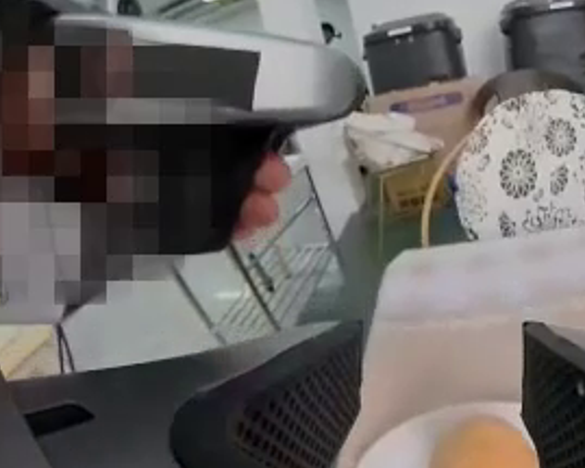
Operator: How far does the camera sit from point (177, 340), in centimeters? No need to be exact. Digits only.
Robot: 173
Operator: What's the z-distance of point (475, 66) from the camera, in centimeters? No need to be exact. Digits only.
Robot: 190
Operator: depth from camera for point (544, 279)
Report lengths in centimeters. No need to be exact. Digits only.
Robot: 28
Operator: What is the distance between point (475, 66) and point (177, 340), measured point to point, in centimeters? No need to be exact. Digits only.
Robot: 253
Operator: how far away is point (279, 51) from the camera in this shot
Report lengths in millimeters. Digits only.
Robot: 93
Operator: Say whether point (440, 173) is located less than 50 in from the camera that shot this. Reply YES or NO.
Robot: YES
